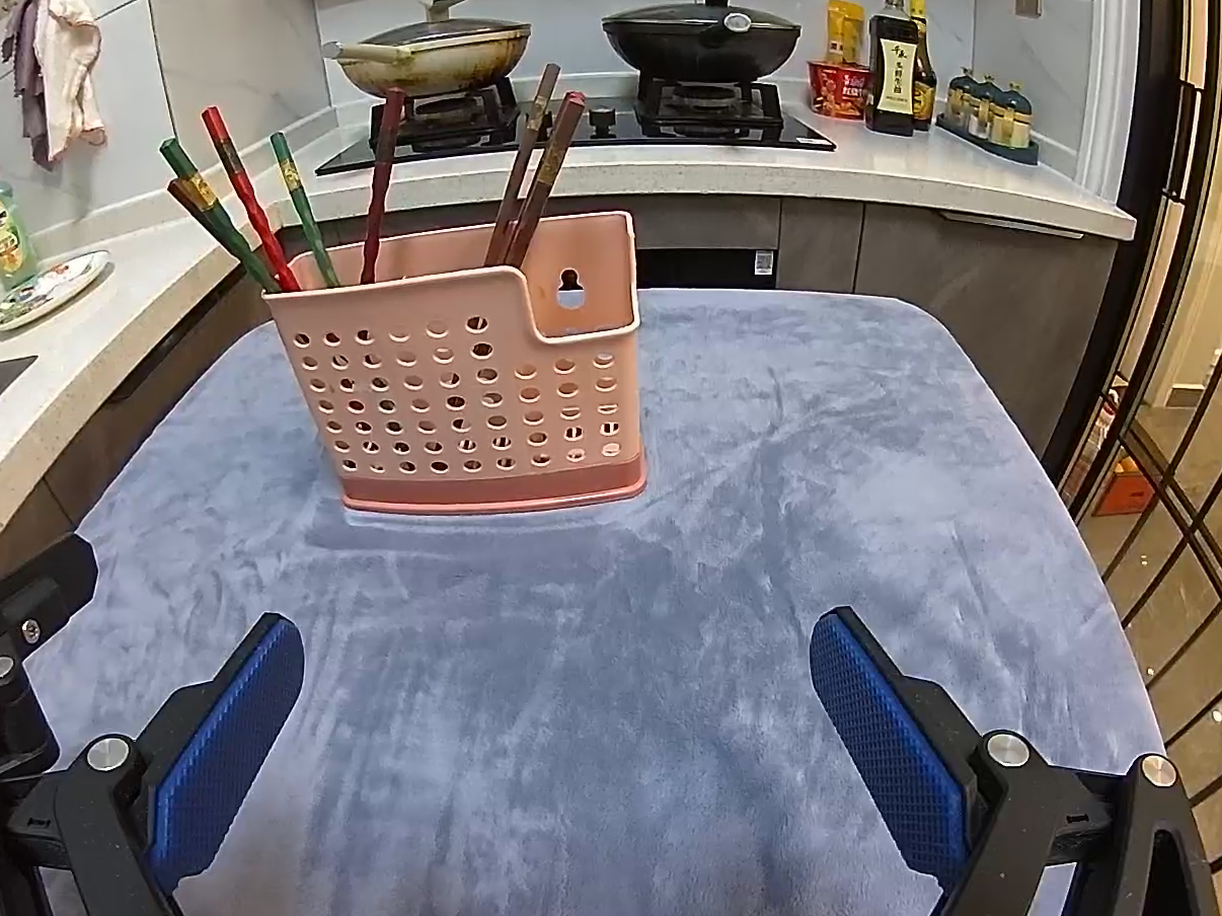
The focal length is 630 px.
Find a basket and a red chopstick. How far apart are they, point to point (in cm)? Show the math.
Basket: pixel (454, 383), depth ≈ 30.9 cm
Red chopstick: pixel (212, 113), depth ≈ 24.1 cm
Offset across the image ≈ 17.5 cm
Depth offset = 30.9 - 24.1 = 6.8 cm
Distance = √(offset across the image² + depth offset²) = √(17.5² + 6.8²) = 18.8 cm
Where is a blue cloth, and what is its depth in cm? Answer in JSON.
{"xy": [561, 818], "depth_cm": 21.8}
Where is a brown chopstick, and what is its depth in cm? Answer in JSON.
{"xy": [573, 108], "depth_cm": 23.0}
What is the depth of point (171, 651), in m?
0.29
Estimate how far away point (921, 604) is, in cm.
27.1
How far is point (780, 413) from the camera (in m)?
0.40
